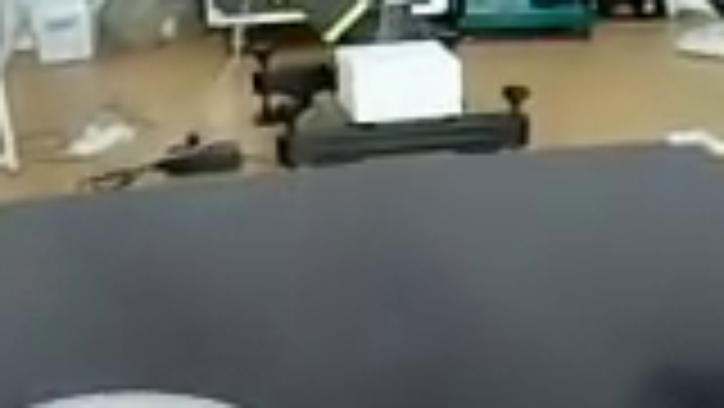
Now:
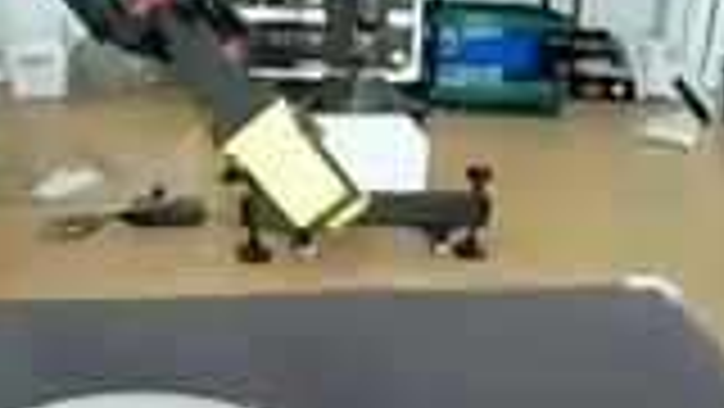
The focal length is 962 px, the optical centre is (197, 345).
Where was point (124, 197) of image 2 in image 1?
[158, 148]
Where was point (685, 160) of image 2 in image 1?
[721, 70]
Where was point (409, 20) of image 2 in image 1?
out of view
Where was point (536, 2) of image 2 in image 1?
out of view
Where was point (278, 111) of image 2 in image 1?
out of view
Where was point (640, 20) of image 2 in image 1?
out of view
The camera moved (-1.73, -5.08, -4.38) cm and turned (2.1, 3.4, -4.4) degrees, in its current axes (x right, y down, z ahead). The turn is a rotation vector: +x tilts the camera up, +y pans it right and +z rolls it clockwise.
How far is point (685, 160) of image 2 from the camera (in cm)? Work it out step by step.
Same point in image 1: (721, 70)
Lens distortion: too large to triangulate
Estimated depth ≈ 326.8 cm
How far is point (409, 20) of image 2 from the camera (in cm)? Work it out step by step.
Same point in image 1: out of view, so can't triangulate
Estimated depth ≈ 342.8 cm
